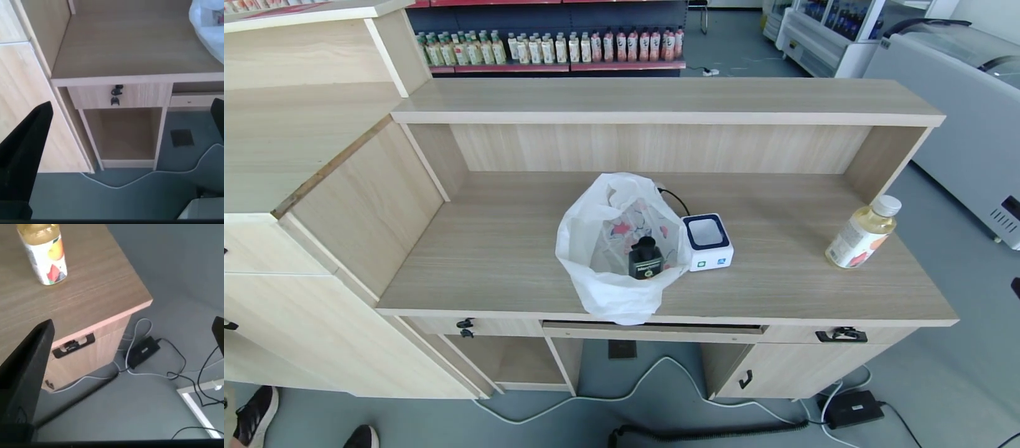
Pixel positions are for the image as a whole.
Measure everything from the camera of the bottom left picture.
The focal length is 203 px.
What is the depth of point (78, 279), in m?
0.45
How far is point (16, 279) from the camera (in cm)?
43.0
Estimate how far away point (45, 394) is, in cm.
104.7
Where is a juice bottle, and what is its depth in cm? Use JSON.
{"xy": [44, 252], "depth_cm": 33.6}
